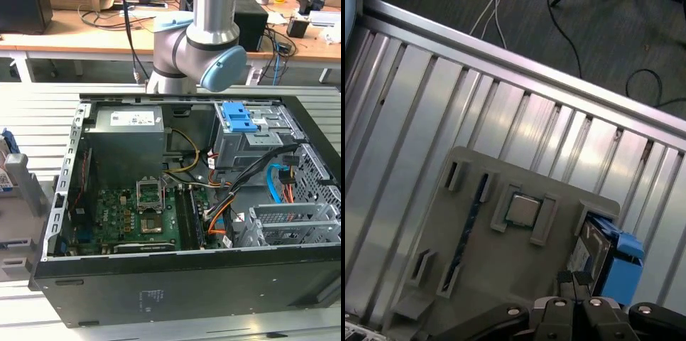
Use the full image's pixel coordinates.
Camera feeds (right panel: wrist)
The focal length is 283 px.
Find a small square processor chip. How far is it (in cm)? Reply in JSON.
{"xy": [523, 210], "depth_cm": 31.8}
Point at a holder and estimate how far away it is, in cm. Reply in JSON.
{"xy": [473, 270], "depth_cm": 32.4}
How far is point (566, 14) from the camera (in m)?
1.195
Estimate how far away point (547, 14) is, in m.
1.194
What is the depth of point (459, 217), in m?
0.325
